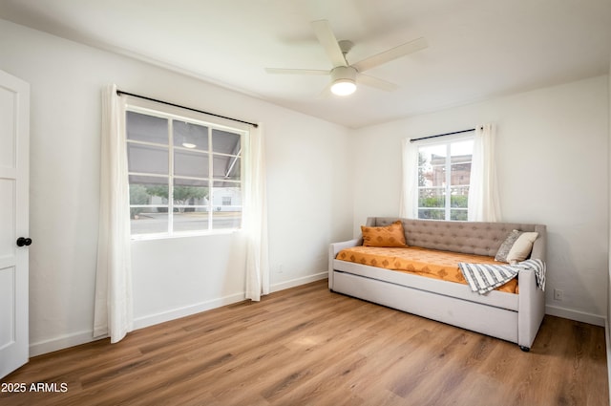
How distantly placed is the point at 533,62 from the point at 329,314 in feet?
10.5

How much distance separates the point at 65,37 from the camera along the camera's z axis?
2.29 meters

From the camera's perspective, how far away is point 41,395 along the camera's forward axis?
174 centimetres

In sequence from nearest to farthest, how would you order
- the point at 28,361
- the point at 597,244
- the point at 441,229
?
the point at 28,361 < the point at 597,244 < the point at 441,229

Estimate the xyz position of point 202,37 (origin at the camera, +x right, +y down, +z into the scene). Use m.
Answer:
(-0.84, -1.36, 2.30)

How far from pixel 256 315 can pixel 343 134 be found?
3286 millimetres

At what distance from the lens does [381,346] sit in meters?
2.39

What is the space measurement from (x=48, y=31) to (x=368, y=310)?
391cm

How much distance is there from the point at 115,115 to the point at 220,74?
3.57 ft

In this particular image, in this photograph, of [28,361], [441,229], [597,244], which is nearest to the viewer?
[28,361]

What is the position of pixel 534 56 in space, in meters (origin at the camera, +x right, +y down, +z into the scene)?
(2.07, -1.32, 2.53)

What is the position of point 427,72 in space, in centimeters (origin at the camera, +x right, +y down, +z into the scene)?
(124, -133, 284)

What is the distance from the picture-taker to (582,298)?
9.64 ft

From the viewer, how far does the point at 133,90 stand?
264 cm

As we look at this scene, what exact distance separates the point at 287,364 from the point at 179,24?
271 centimetres

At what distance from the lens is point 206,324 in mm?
2799

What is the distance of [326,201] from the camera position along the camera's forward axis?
15.0 ft

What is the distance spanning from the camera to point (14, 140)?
1973 mm

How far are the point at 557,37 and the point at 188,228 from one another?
3779 millimetres

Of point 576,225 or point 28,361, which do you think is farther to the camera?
point 576,225

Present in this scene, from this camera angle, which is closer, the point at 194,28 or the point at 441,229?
the point at 194,28

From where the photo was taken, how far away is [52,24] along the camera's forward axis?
2123 millimetres

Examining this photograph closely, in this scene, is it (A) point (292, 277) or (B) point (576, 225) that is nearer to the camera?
(B) point (576, 225)
